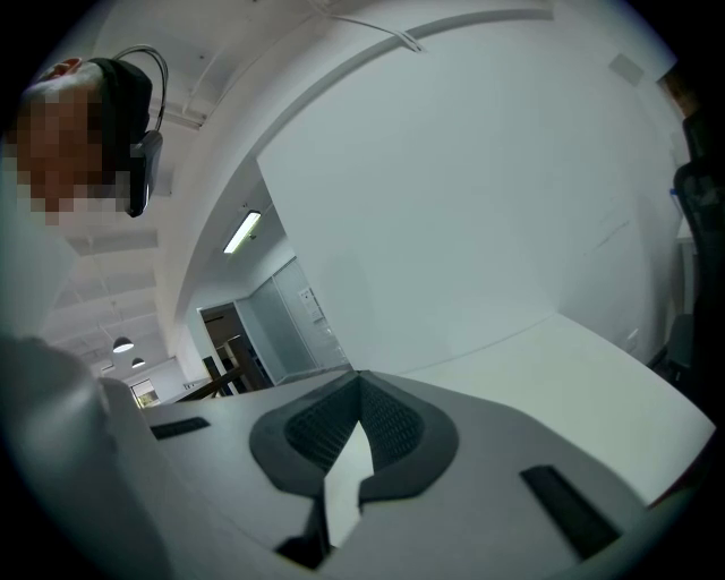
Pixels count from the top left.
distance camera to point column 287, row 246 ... 347 centimeters
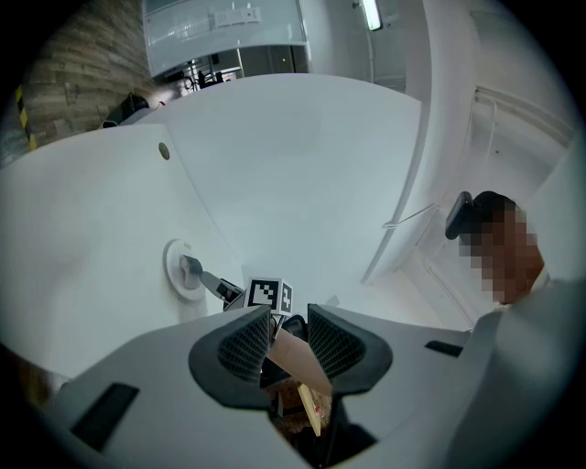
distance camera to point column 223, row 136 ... 40 centimeters
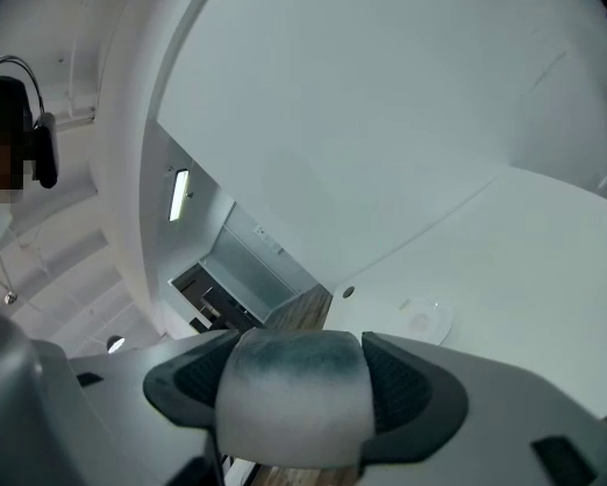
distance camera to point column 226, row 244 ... 451 centimeters
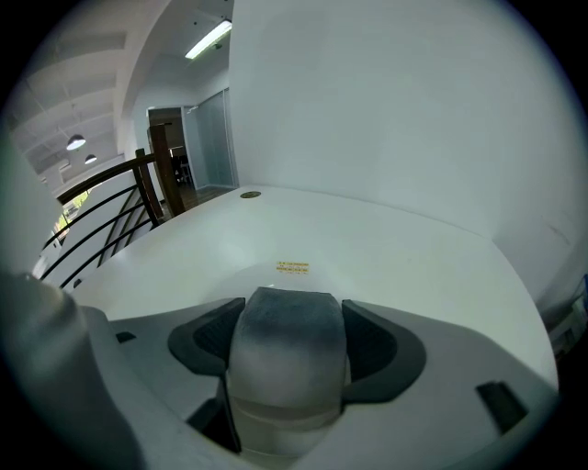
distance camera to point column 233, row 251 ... 18 centimeters
